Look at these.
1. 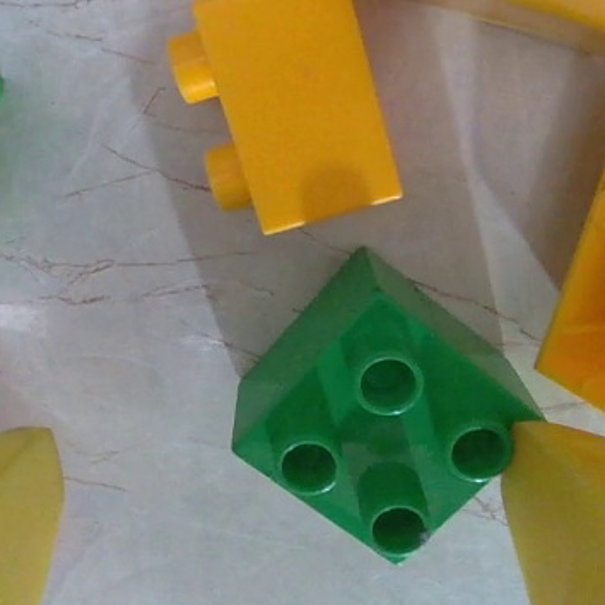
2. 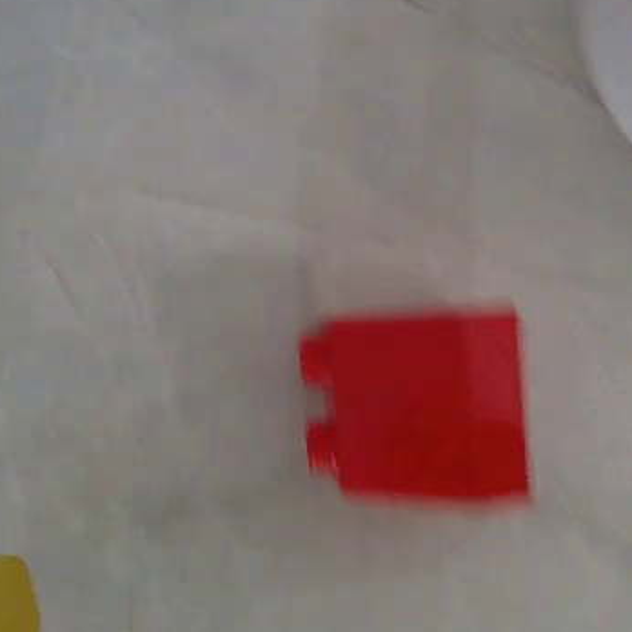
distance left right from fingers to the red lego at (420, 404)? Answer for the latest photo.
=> That's 10 mm to the right.
